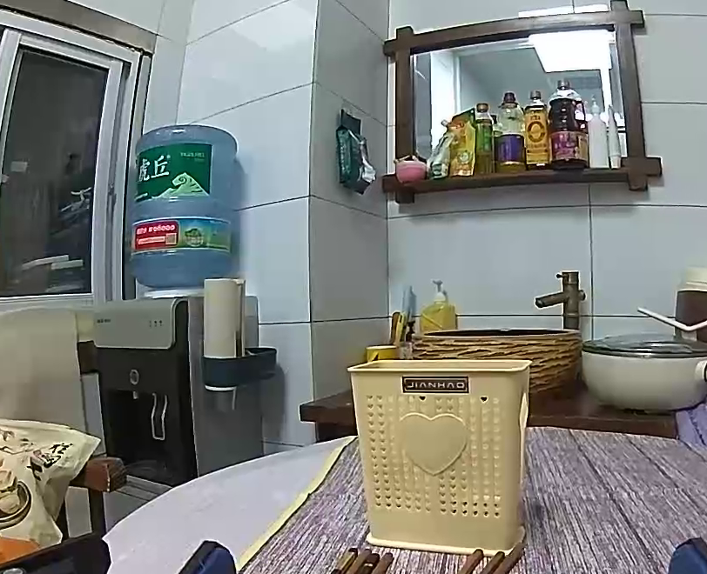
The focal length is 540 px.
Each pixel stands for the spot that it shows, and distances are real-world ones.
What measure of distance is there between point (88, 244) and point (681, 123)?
1609 millimetres

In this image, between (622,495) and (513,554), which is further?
(622,495)

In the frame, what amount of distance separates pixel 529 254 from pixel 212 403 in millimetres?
902

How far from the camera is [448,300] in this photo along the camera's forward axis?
1495 mm

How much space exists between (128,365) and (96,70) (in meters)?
0.839

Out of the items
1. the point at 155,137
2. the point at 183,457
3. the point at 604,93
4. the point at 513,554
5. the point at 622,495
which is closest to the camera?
the point at 513,554

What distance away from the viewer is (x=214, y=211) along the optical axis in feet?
4.099

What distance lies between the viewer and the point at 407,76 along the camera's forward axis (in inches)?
62.25

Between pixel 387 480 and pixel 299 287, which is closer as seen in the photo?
pixel 387 480

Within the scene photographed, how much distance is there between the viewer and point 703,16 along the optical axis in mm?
1165

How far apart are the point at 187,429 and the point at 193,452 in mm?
54

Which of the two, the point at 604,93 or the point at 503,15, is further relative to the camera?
the point at 503,15

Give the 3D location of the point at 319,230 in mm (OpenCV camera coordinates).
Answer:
(-83, -138, 1310)

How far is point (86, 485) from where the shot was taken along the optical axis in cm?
66.3

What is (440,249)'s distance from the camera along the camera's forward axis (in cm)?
153.6

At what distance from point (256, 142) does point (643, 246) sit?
3.417 feet

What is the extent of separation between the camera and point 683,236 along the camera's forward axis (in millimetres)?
1201

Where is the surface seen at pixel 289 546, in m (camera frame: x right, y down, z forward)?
(-0.063, 0.223, 0.429)

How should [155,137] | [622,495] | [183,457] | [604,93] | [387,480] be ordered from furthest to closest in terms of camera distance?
[604,93], [155,137], [183,457], [622,495], [387,480]

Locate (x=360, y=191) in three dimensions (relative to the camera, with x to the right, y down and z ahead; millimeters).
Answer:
(13, -258, 1439)

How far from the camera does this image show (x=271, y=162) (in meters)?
1.338

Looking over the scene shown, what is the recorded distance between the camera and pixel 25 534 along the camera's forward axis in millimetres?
531

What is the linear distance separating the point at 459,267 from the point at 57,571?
4.689 feet
